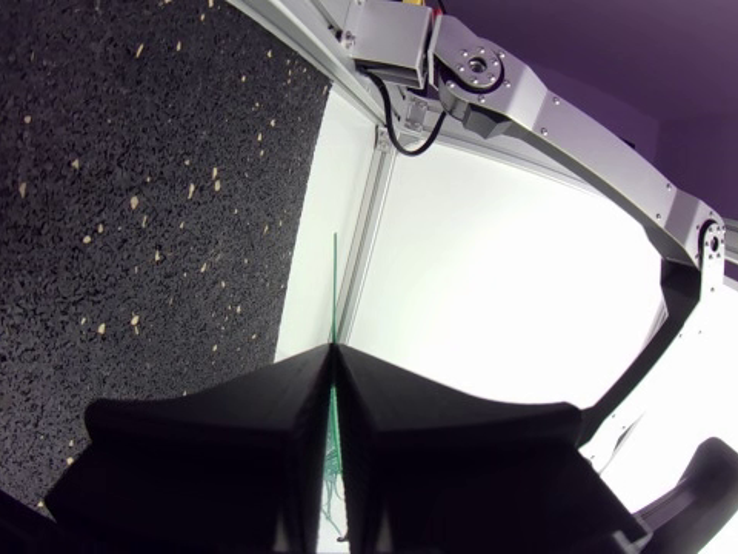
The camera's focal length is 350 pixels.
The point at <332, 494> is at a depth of 45 centimetres.
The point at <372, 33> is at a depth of 22 centimetres.
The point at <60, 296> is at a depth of 9 centimetres.
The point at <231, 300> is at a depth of 24 centimetres.
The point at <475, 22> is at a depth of 157 centimetres.
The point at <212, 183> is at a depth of 17 centimetres.
